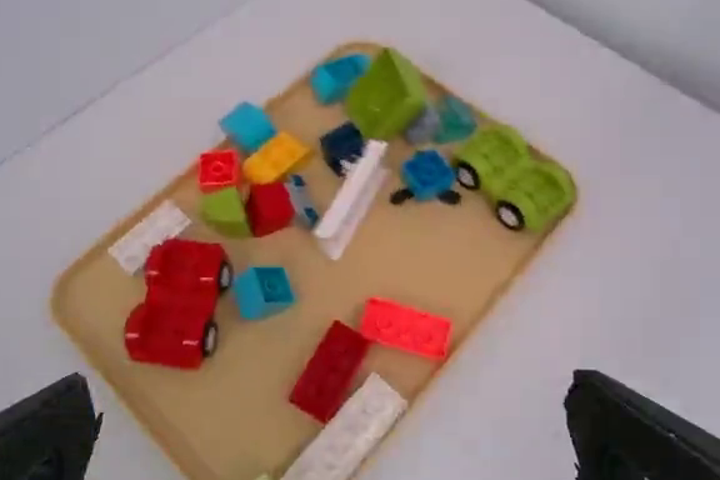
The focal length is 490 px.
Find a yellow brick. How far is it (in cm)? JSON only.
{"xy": [283, 154], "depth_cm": 41.7}
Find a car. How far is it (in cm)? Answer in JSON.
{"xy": [538, 193], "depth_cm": 39.6}
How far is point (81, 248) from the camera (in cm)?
40.7
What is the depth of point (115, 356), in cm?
36.2
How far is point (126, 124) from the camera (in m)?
0.464
